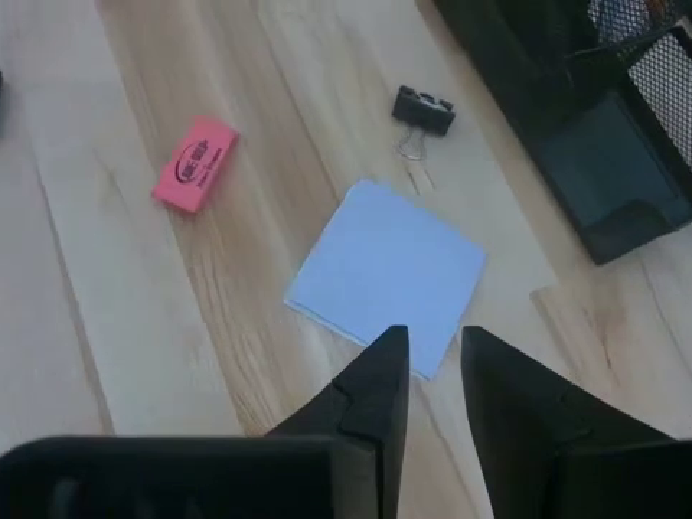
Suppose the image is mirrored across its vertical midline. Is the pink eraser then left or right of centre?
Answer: right
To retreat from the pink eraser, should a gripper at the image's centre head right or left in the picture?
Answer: right
